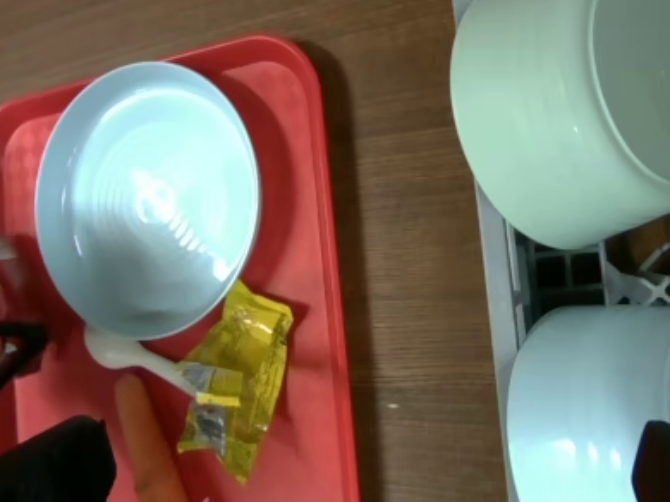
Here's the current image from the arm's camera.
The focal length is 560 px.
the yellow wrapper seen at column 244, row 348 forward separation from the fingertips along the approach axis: 211 millimeters
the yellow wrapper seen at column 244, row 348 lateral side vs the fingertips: Left
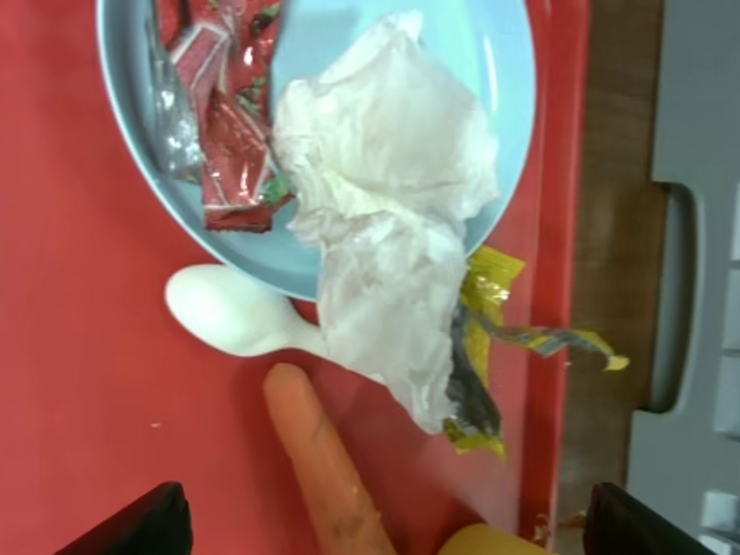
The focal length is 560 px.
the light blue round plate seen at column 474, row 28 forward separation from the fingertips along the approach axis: 220 millimeters
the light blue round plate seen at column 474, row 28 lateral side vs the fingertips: Right
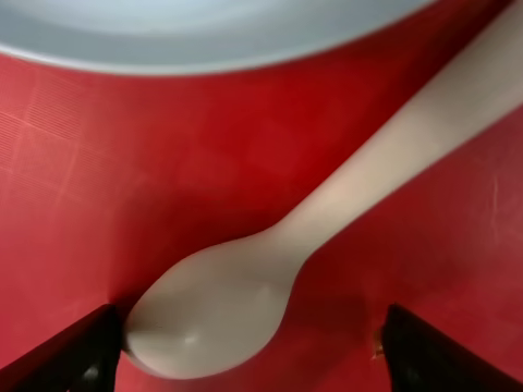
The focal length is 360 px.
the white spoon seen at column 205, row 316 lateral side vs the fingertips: Left
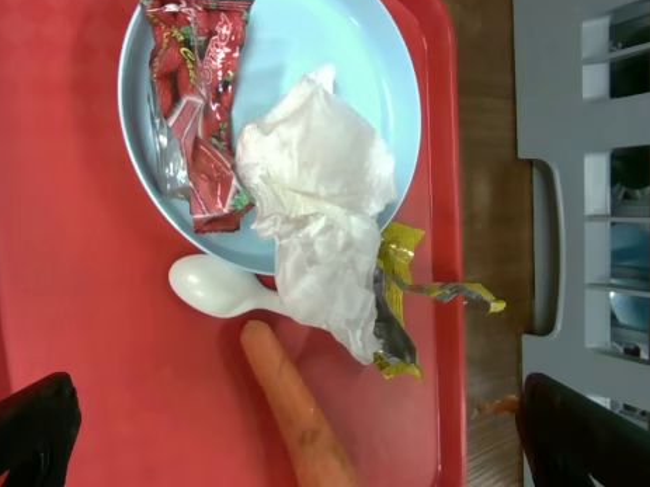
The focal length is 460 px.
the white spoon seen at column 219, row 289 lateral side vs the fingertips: Left
